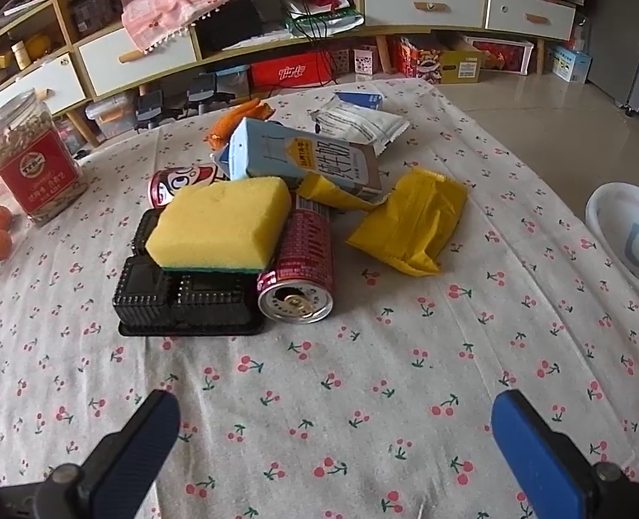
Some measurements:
> What's the depth to pixel 206,470 (m)? A rough figure will do.
~0.19 m
> Between pixel 171,327 and pixel 553,415, which is further from where the shot was taken?
pixel 171,327
> Please tell me whether pixel 286,261 or pixel 412,286 is farther from the camera.
pixel 412,286
> Hey, which is nearer the camera, pixel 591,454 or pixel 455,144?
pixel 591,454
> Straight-line distance, pixel 553,415 to pixel 206,470 (m)? A rough figure will do.
~0.22 m
